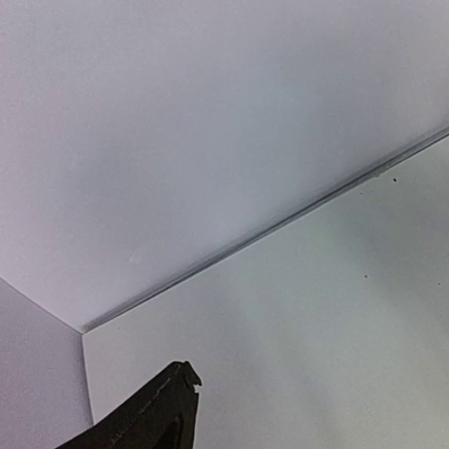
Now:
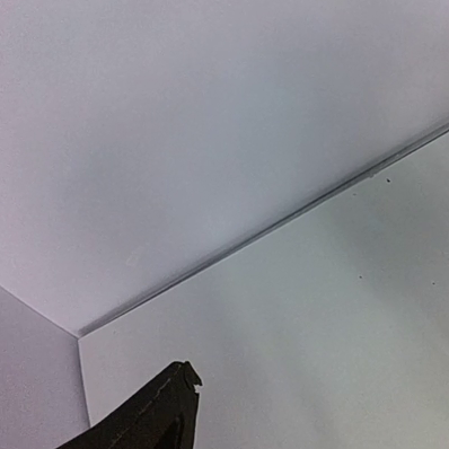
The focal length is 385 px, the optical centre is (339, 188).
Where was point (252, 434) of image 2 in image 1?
[254, 433]
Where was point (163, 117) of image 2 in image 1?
[169, 114]
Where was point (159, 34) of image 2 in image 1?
[166, 31]
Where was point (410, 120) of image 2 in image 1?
[416, 119]
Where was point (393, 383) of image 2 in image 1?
[396, 382]
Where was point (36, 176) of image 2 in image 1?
[42, 172]
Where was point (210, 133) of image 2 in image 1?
[216, 131]
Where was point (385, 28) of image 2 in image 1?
[392, 28]
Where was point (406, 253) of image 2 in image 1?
[411, 253]
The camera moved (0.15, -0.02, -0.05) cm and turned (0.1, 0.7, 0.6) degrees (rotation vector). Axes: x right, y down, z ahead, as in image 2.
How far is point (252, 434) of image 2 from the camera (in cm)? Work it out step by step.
Match in image 1: (254, 433)
Lens distortion: too large to triangulate
Depth by eye ≈ 31.8 cm
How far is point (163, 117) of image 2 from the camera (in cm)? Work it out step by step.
Match in image 1: (169, 114)
Lens distortion: too large to triangulate
Depth by eye ≈ 34.5 cm
